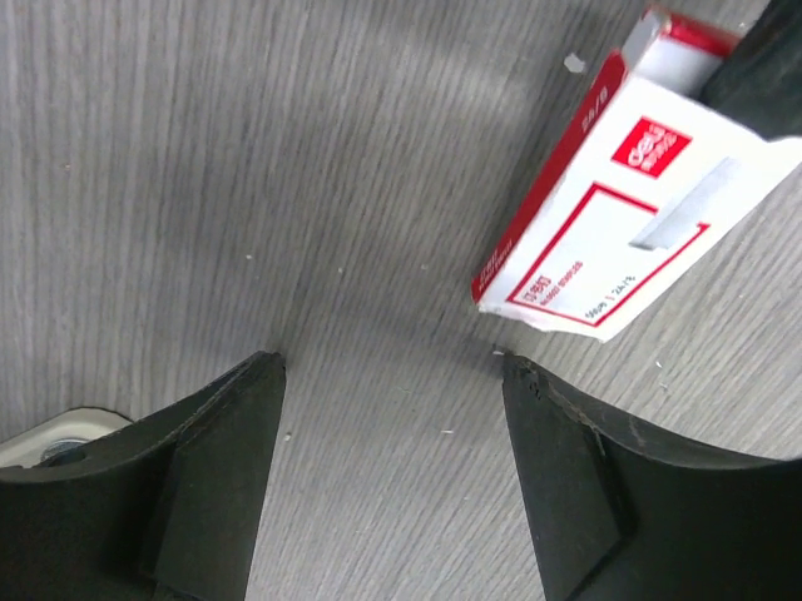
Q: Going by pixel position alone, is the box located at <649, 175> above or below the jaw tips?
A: above
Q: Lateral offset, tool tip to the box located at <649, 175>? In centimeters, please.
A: right by 5.0
